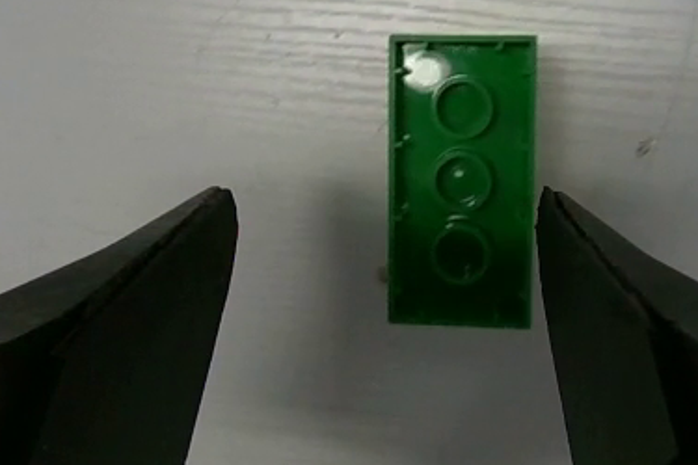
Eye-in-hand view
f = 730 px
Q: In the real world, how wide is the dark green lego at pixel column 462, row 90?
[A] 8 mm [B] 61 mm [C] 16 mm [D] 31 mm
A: [D] 31 mm
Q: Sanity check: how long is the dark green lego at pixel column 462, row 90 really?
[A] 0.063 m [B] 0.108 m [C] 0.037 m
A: [A] 0.063 m
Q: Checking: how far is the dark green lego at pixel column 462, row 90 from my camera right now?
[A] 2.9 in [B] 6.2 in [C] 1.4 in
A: [B] 6.2 in
